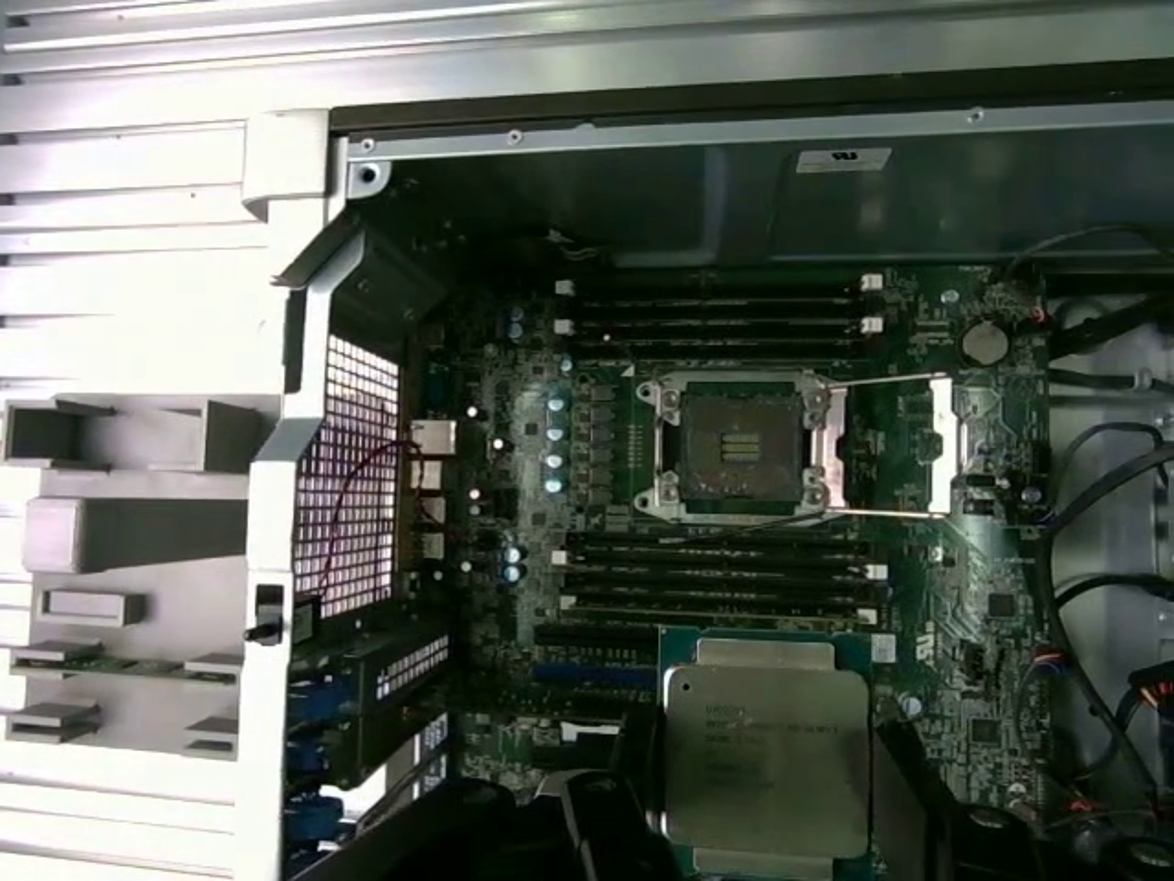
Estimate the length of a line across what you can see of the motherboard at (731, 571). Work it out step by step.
Physical size ≈ 27.4 cm
Edges: (433, 571), (1020, 571)
Size in the image = 1020 - 433 = 587 px
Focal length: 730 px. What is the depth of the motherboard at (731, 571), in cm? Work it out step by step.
Distance from the camera = focal length × physical size / size in the image = 730 × 27.4 / 587 = 34.1 cm
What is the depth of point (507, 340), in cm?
36.9
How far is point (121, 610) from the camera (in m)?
0.392
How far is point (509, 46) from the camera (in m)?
0.392
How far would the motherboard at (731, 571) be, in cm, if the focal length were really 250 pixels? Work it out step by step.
Distance from the camera = focal length × physical size / size in the image = 250 × 27.4 / 587 = 11.7 cm
